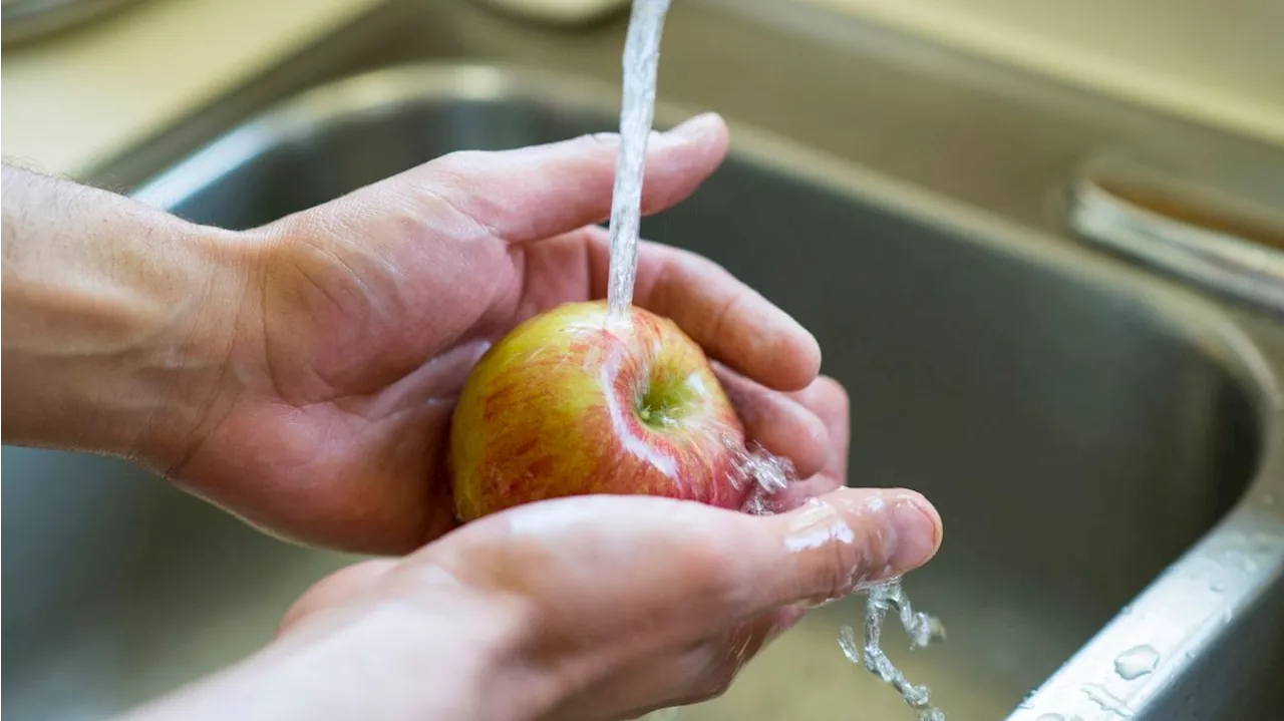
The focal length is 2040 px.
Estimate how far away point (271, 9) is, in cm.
75.9
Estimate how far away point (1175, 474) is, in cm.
62.8
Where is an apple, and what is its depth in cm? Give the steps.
Location: (594, 414)
Opposite edges: (452, 419), (734, 412)
Apparent span = √((734 - 452)² + (419 - 412)²) = 282 px
True span ≈ 7.3 cm
Depth = focal length × true span / apparent span = 2040 × 7.3 / 282 = 52.8 cm
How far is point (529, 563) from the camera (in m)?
0.456
